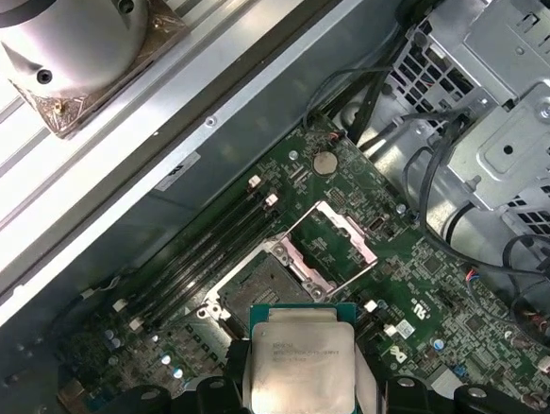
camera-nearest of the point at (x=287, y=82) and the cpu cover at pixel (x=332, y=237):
The point at (x=287, y=82)
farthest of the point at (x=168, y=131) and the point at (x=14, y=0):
The point at (x=14, y=0)
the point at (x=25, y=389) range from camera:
237 mm
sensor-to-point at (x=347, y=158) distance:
319 mm
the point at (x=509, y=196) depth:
231 mm
